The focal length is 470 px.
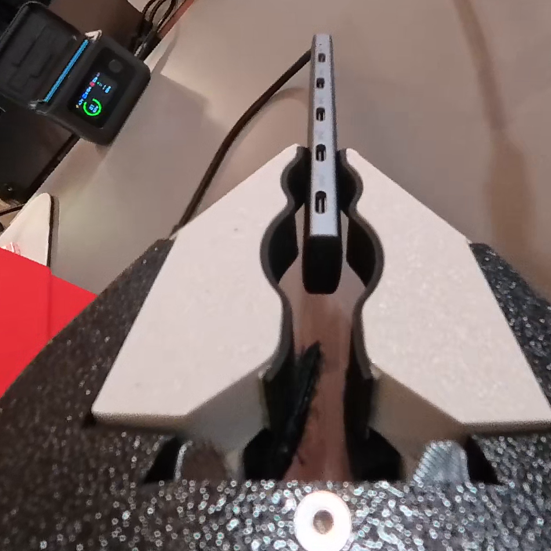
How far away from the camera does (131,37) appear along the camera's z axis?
0.449m

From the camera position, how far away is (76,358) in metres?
0.077

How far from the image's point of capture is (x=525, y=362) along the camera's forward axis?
7.1 centimetres

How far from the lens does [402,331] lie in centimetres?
7.7

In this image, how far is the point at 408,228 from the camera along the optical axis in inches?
3.78

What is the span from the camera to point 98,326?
0.268 feet

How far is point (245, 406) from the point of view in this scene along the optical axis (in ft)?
0.241

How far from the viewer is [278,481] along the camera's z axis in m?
0.164

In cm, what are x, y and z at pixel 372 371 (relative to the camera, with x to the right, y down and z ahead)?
(1.5, 1.4, 7.2)

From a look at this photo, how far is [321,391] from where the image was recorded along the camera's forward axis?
0.540 feet
